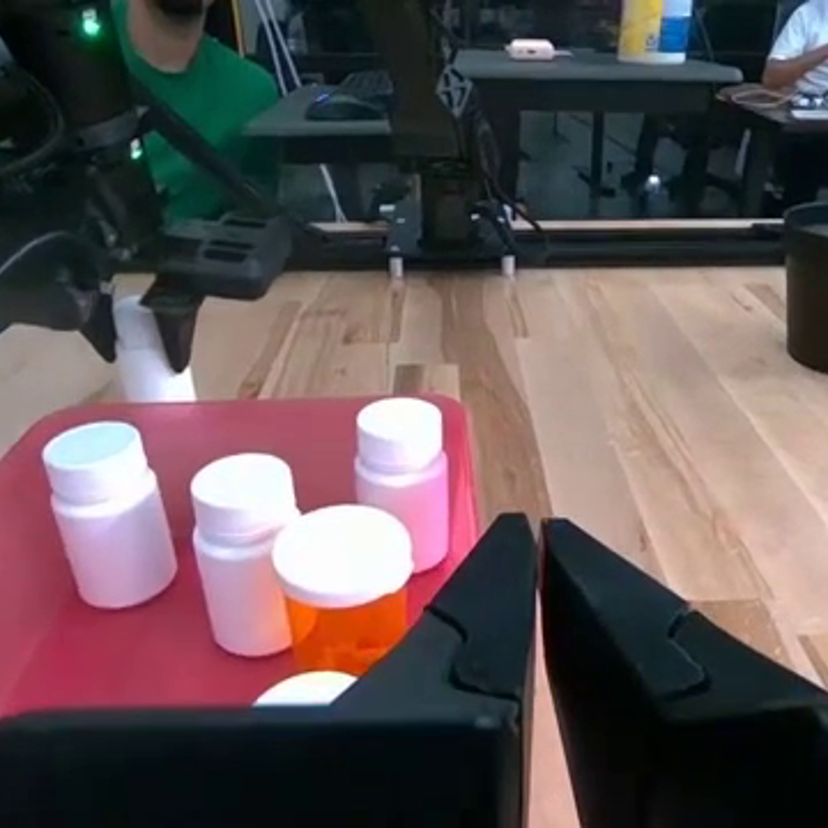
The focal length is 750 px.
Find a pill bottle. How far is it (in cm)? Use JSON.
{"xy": [104, 481], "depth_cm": 28.8}
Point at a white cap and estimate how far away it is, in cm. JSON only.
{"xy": [339, 553], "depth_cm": 24.4}
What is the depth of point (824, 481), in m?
0.406
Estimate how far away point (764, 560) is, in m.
0.348
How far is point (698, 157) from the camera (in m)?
3.390
